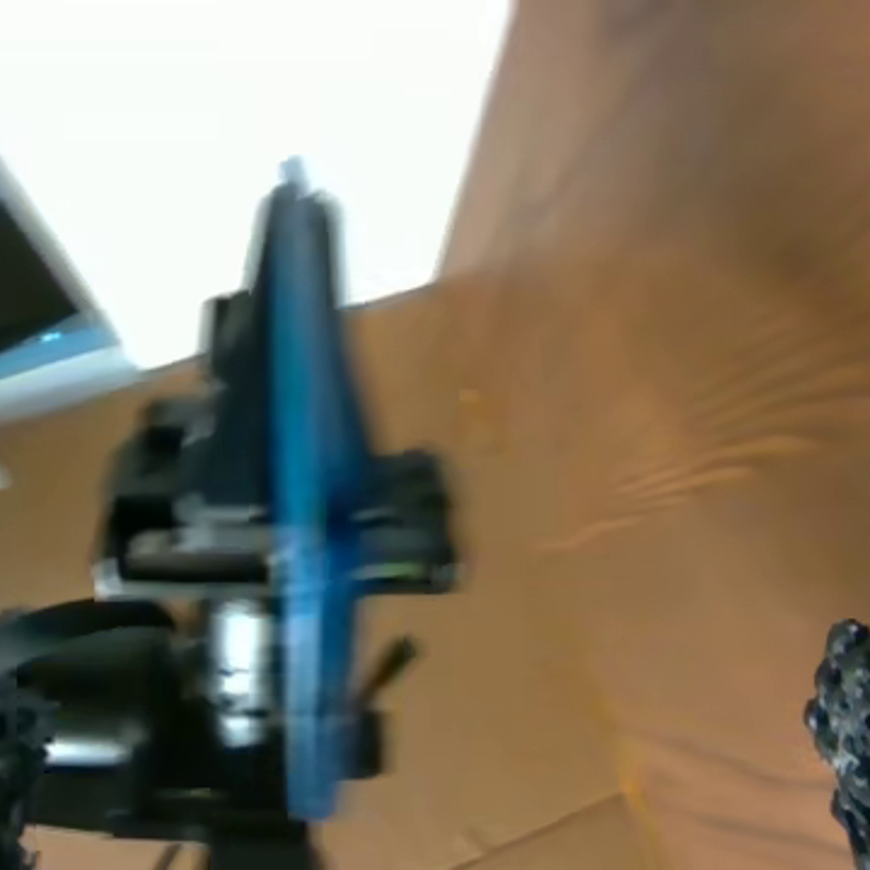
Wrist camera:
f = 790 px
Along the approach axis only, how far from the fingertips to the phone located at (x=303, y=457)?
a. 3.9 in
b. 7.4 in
a.

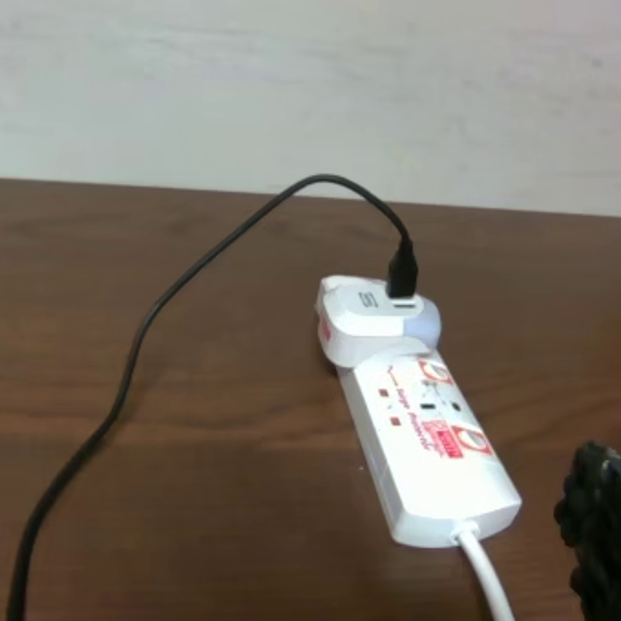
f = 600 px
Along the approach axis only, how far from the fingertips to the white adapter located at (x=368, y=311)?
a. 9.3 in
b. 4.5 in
a.

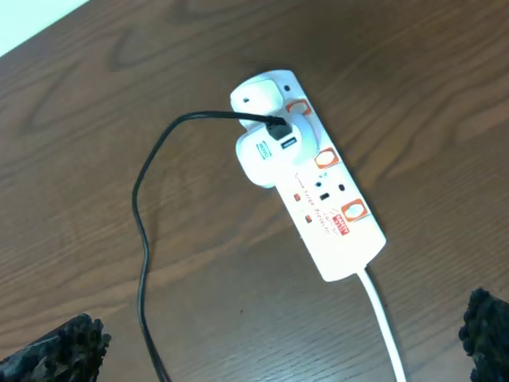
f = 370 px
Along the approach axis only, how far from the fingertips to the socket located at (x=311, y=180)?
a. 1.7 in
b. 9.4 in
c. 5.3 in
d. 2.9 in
b.

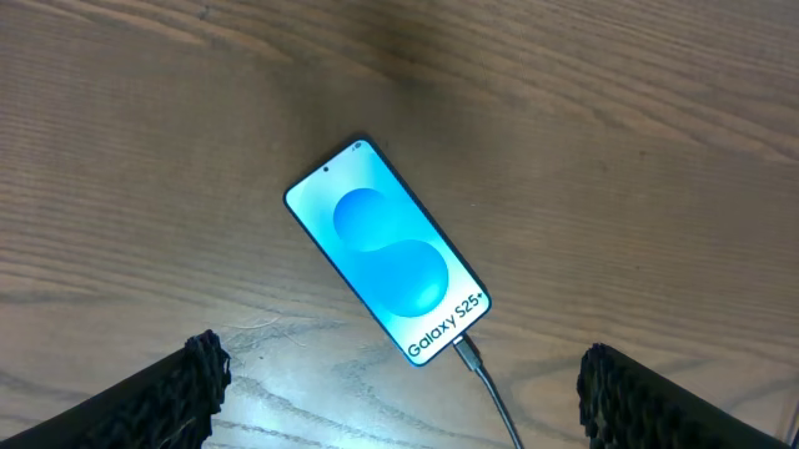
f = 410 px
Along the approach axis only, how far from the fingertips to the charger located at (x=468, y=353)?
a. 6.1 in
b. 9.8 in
a.

